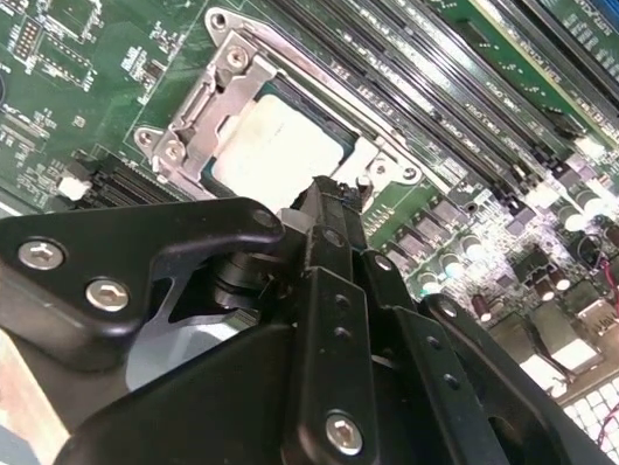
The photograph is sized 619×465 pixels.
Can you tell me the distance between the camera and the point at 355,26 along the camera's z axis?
162 mm

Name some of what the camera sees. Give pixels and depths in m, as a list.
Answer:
- cover (188,129): 0.181 m
- cpu (270,152): 0.181 m

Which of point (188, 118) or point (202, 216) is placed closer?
point (202, 216)

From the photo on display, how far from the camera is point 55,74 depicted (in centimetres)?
17.7

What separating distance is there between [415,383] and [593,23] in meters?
0.150

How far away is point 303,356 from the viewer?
0.074 m

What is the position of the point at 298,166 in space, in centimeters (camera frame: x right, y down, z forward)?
(-0.4, -2.6, 18.4)

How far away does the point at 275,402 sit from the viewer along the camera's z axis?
70 millimetres

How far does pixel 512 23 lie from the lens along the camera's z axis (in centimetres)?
15.9

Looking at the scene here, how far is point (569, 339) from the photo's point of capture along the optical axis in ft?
0.659

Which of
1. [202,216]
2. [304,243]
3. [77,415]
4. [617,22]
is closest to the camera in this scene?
[77,415]

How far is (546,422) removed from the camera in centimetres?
9.0

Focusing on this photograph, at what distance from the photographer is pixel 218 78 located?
0.173 meters

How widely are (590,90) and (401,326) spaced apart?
0.417ft

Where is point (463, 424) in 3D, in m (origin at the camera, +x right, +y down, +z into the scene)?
(0.024, 0.030, 0.074)

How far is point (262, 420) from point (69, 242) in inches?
1.63

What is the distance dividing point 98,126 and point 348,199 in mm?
110

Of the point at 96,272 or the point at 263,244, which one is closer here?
the point at 96,272
